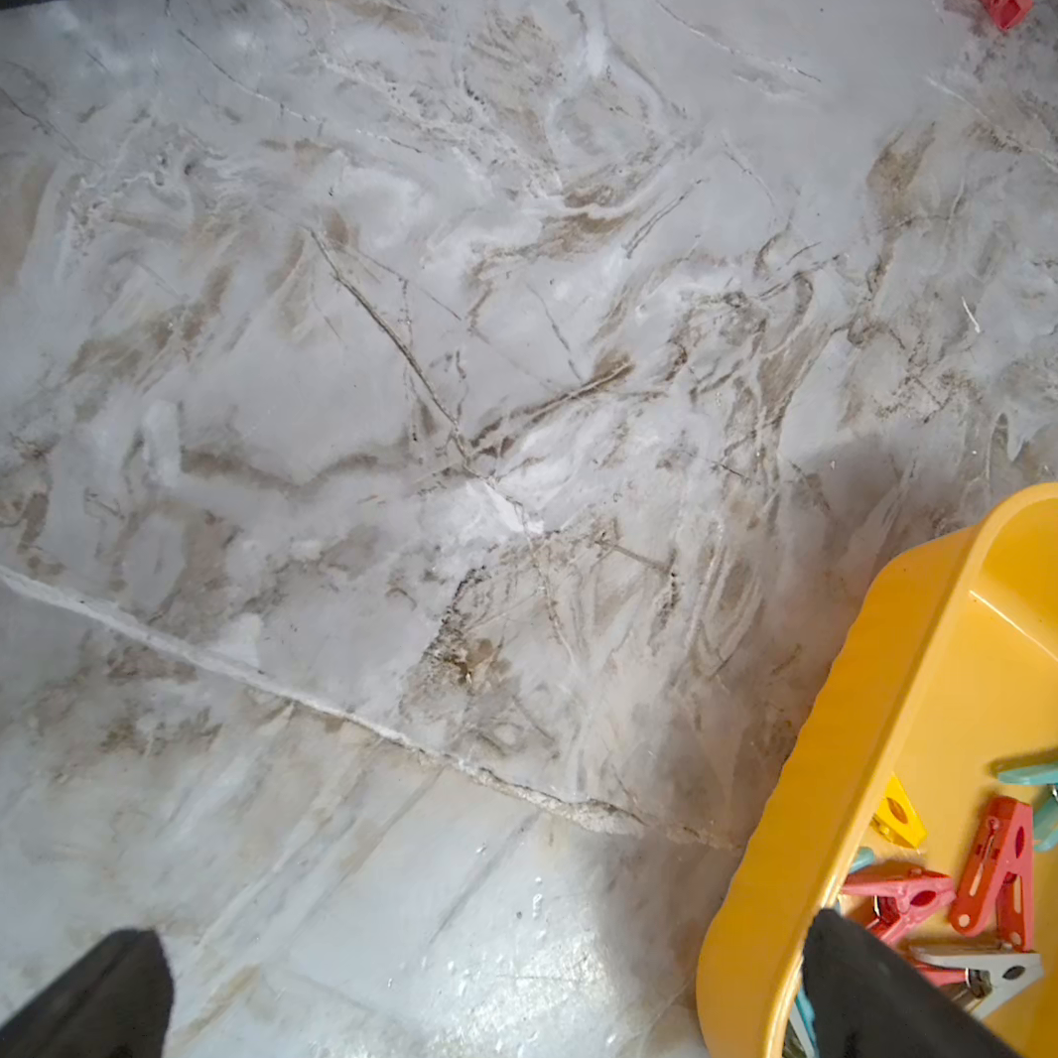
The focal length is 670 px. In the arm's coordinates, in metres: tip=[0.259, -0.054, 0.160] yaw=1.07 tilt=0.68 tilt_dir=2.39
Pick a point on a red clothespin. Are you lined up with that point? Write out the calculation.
Red clothespin: pixel (997, 876)
Where the gripper would land, going straight down: (407, 812)
Offset right in the image ≈ 0.236 m
Offset up in the image ≈ -0.029 m
Image right, in the arm's axes = (cos(yaw), sin(yaw)) = (cos(1.07), sin(1.07)) = (0.480, 0.877)
Image up, in the arm's axes = (-sin(yaw), cos(yaw)) = (-0.877, 0.480)
Move = offset right · image right + offset up · image up = 0.236 · (0.480, 0.877) + (-0.029) · (-0.877, 0.480) = (0.139, 0.193) m
Goal = tip + move = (0.259, -0.054) + (0.139, 0.193) = (0.398, 0.139) m
Length of the move = √(0.139² + 0.193²) = 0.238 m
Lined up (within 0.02 m)? 0.238 ≥ 0.02, so no
